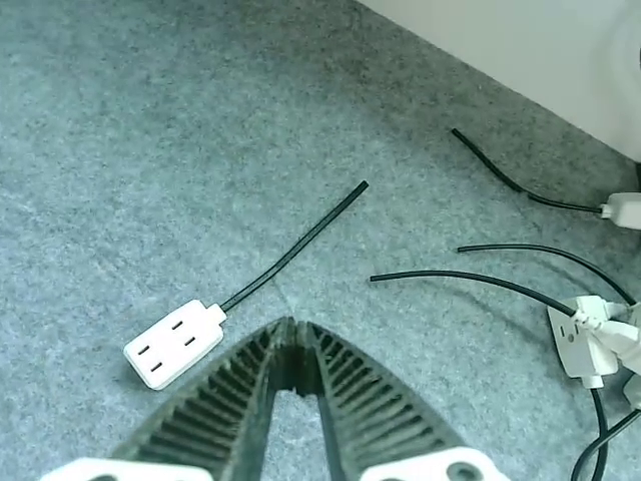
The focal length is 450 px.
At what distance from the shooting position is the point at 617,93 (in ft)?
1.106

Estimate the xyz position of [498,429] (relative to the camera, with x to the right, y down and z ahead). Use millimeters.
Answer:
(102, 116, 279)

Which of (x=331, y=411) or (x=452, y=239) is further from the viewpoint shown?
(x=452, y=239)

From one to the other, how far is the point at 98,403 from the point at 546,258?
30.1 cm

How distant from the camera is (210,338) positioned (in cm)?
25.8

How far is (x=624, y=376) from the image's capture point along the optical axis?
302 mm

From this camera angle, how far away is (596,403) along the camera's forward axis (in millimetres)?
287

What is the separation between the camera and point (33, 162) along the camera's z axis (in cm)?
28.8

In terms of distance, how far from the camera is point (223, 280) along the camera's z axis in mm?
283

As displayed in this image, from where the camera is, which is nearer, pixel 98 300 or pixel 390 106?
pixel 98 300

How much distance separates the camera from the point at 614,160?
361 millimetres

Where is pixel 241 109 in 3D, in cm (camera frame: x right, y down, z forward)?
(-6.5, -9.5, 32.5)

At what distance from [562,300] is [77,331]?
29.5 centimetres

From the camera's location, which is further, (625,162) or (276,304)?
(625,162)

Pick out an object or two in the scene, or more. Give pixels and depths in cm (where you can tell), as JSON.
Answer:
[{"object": "short black cord", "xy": [295, 252]}, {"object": "wall", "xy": [541, 50], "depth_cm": 34.3}, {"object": "white outlet socket", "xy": [175, 346], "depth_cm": 25.5}]

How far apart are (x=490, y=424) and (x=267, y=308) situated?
6.09 inches

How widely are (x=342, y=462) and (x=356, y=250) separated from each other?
223 mm

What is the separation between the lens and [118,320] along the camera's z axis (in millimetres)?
266
